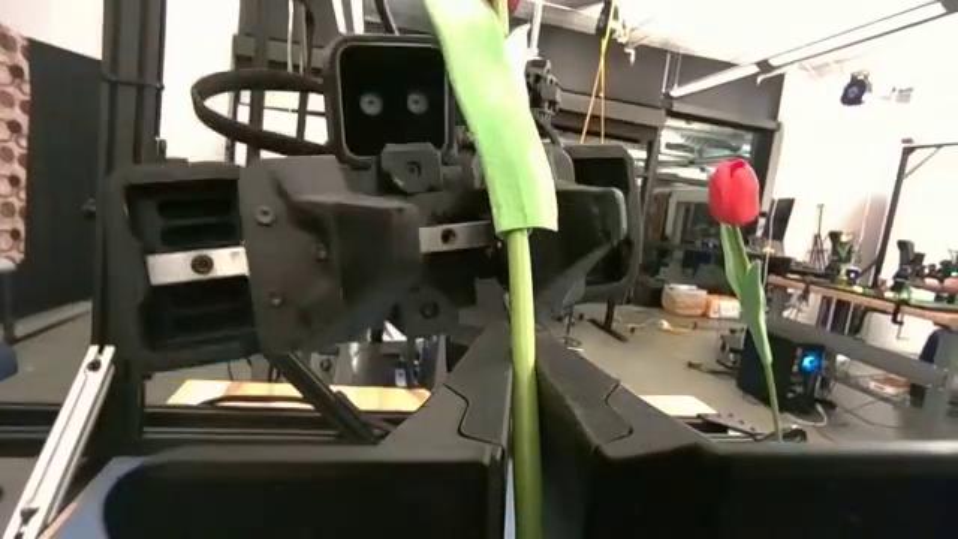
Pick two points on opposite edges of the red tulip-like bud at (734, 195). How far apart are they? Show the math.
True size ≈ 4.3 cm
Endpoints: (734, 160), (734, 225)
Apparent size = 225 − 160 = 65 px
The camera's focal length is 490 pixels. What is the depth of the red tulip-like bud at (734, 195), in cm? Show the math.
Depth = focal length × true size ÷ apparent size = 490 × 4.3 ÷ 65 = 32.4 cm
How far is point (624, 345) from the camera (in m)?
4.089
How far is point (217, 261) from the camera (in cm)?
15.6
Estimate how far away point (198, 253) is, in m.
0.154
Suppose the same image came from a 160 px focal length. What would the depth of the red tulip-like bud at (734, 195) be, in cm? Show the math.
Depth = focal length × true size ÷ apparent size = 160 × 4.3 ÷ 65 = 10.6 cm
